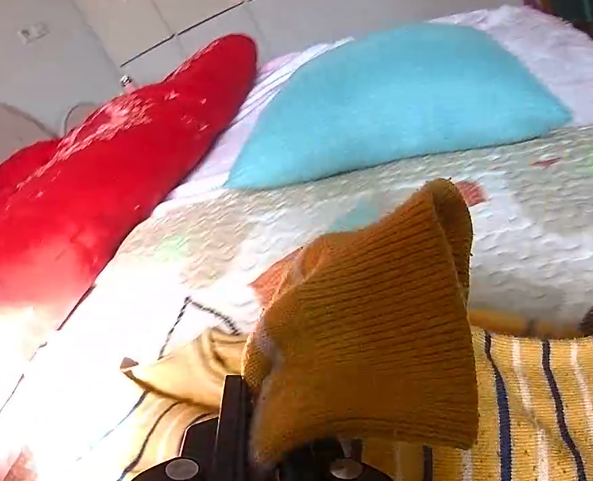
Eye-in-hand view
Prompt: What is the depth value of the turquoise textured pillow at [396, 104]? Measure in millimeters.
Response: 443

Prompt: What's the as-the-crow-flies distance from the turquoise textured pillow at [396, 104] to the spot at pixel [211, 388]? Measure in millimeters.
Response: 355

Prompt: Is the spot at pixel [467, 39] more remote from the camera than the spot at pixel [115, 9]? Yes or no?
Response: no

Prompt: What depth would a depth sensor at the camera report for the spot at pixel [81, 164]? Measure in millimeters.
Response: 633

